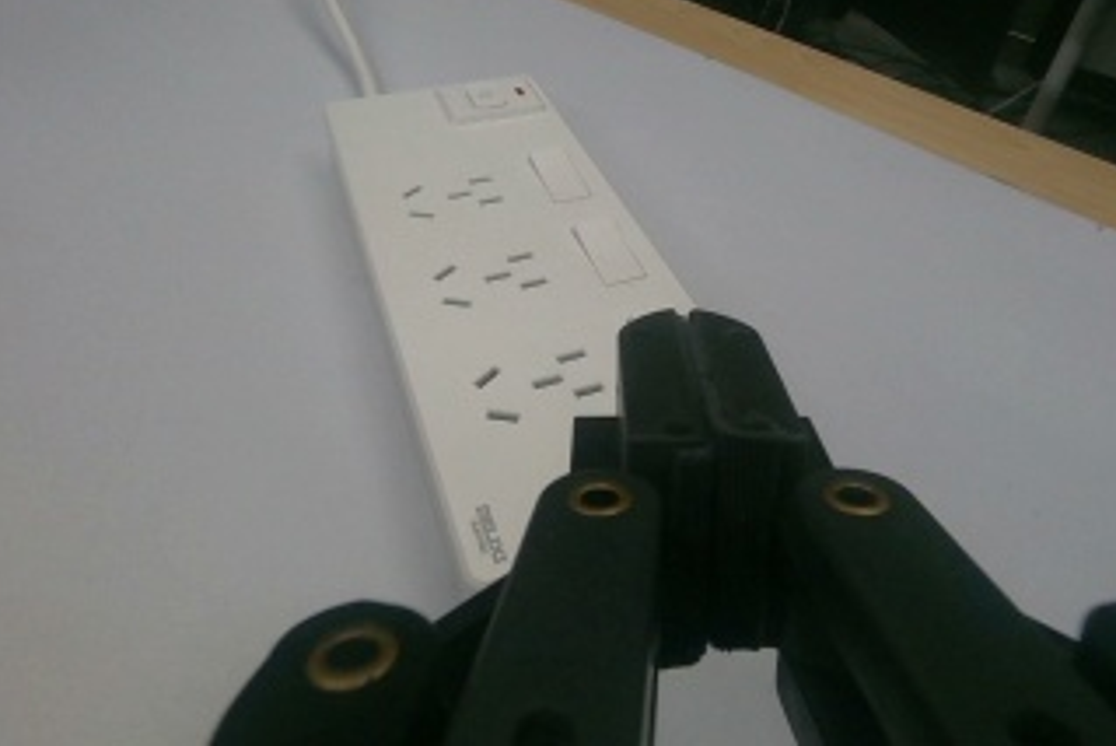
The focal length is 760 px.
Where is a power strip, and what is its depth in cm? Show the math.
Pixel: (516, 264)
Opposite edges: (397, 347), (665, 266)
Span in the image = sqrt((665 - 397)^2 + (347 - 266)^2) = 280 px
Physical span ≈ 8.3 cm
Distance from the camera = focal length * physical span / span in the image = 760 * 8.3 / 280 = 22.5 cm
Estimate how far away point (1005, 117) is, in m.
1.617
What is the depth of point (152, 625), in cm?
17.0
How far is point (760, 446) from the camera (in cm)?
7.5
